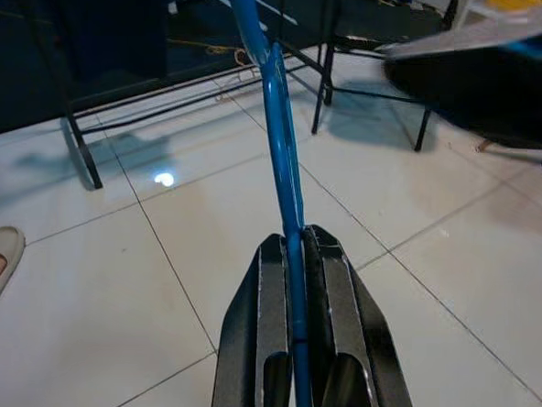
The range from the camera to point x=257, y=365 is six centimetres.
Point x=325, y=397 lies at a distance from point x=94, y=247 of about one hundred five centimetres.
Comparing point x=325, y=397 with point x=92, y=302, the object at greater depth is point x=92, y=302.
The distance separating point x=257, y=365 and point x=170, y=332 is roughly eighty-seven centimetres.
